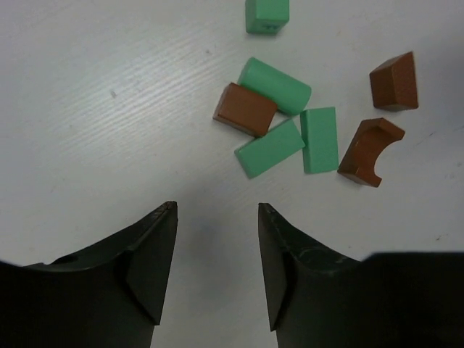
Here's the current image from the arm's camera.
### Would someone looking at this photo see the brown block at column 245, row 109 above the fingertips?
yes

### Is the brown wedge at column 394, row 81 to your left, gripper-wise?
no

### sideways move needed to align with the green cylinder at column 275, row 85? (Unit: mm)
46 mm right

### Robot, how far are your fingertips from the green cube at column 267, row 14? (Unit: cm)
17.1 cm

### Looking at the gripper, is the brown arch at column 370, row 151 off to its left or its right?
right

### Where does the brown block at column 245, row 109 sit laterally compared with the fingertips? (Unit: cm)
2.0 cm right

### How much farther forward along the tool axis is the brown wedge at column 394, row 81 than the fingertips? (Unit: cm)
14.9 cm

